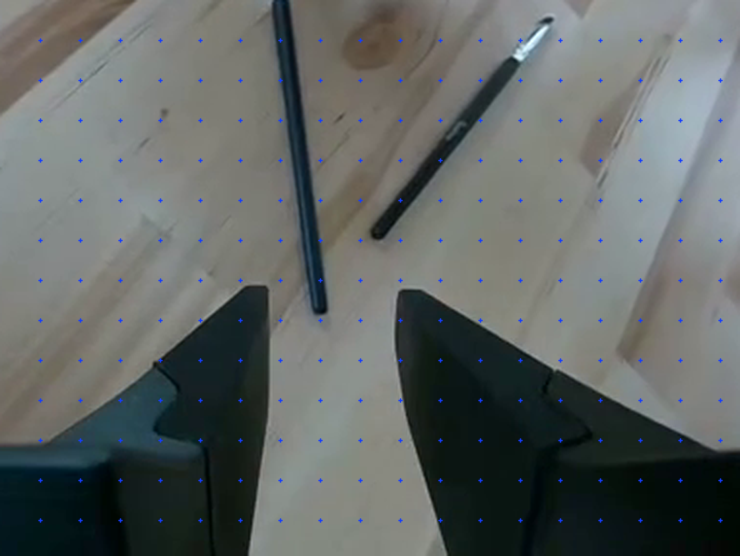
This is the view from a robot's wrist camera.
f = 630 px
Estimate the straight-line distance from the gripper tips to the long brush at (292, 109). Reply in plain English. I'd put it at 11.2 cm.
